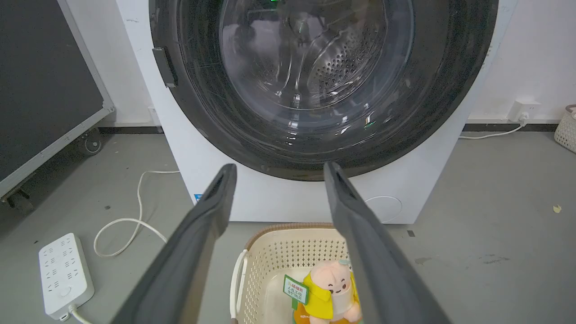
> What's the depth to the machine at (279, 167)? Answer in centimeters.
44.5 cm from the camera.
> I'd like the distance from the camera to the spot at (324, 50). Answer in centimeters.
It's 38.7 cm away.
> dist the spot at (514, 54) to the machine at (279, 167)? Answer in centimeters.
106.8 cm or so.
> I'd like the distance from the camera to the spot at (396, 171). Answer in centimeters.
Somewhere near 48.6 cm.
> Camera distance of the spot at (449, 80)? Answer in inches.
Somewhere near 12.8 in.
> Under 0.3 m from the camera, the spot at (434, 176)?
No.
